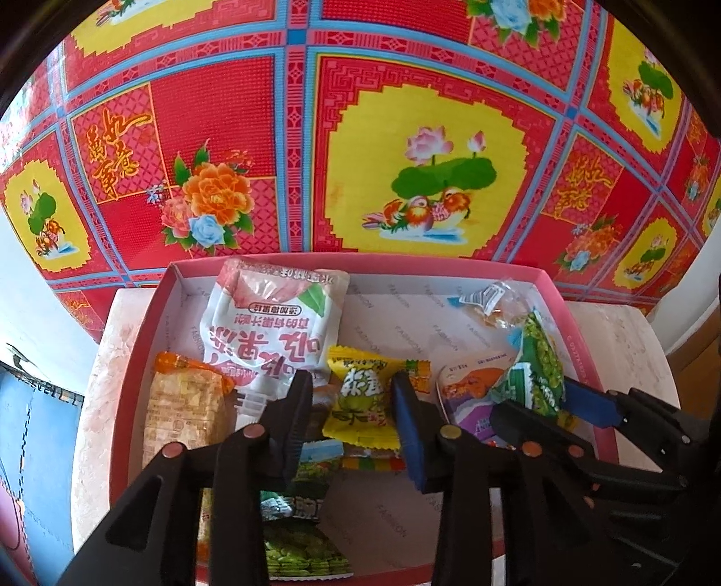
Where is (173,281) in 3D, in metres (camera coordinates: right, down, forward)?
(-0.113, -0.016, 0.151)

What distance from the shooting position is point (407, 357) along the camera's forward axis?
16.0 cm

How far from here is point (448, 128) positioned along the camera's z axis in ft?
0.35

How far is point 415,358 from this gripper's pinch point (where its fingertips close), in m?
0.05

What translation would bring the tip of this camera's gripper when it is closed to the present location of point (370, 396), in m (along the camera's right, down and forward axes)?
(0.009, 0.002, -0.024)

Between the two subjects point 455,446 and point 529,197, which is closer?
point 455,446

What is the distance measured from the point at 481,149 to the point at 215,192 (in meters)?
0.14

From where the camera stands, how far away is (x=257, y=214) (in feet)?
0.47

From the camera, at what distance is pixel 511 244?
0.549 feet

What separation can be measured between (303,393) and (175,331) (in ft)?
0.35

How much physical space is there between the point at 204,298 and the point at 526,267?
23.5 cm

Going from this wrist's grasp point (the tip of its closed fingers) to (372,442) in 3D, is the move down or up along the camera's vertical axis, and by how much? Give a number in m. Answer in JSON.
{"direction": "down", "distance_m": 0.021}

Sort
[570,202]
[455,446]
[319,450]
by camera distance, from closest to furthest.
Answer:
[455,446] < [319,450] < [570,202]

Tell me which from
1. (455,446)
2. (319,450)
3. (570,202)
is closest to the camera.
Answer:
(455,446)

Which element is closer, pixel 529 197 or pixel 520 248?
pixel 529 197

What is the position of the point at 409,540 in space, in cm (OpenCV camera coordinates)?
(3.0, 11.5, 9.7)

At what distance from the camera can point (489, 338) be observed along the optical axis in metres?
0.17

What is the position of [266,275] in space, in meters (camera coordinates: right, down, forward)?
(-0.042, -0.016, 0.137)

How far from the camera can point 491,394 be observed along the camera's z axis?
131mm

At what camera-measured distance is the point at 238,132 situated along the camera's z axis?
4.11 inches

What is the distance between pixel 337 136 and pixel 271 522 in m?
0.17

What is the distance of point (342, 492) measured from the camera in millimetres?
111

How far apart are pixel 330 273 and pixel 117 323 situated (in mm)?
165

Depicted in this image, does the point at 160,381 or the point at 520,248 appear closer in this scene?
the point at 160,381

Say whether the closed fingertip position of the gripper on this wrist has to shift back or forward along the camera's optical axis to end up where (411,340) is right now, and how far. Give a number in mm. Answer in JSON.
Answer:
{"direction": "forward", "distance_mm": 37}

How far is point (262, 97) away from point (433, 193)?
102mm

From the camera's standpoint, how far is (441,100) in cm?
9.6
